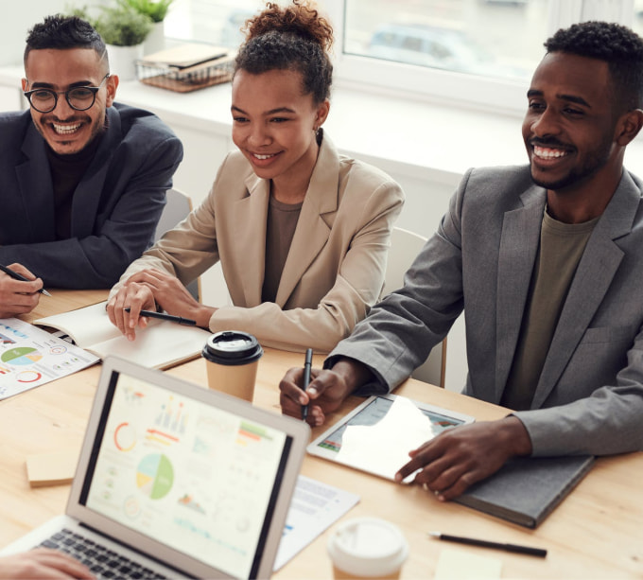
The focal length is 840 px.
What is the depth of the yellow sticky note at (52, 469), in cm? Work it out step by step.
Edge pixels: (25, 469), (76, 465)
Real span ≈ 7.6 cm
Span in the image = √((76 - 25)² + (469 - 465)²) = 51 px
Depth = focal length × real span / span in the image = 840 × 7.6 / 51 = 125.2 cm
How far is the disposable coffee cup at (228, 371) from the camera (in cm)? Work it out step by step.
Edge pixels: (239, 331), (240, 398)
Real span ≈ 11.1 cm
Span in the image = √((240 - 239)² + (398 - 331)²) = 67 px
Depth = focal length × real span / span in the image = 840 × 11.1 / 67 = 139.2 cm
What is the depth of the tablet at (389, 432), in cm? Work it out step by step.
Edge pixels: (307, 451), (471, 419)
Real span ≈ 27.5 cm
Span in the image = √((471 - 307)² + (451 - 419)²) = 167 px
Depth = focal length × real span / span in the image = 840 × 27.5 / 167 = 138.3 cm
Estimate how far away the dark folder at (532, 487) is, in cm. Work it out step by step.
Edge pixels: (455, 501), (594, 459)
Real span ≈ 21.3 cm
Span in the image = √((594 - 455)² + (501 - 459)²) = 145 px
Depth = focal length × real span / span in the image = 840 × 21.3 / 145 = 123.4 cm
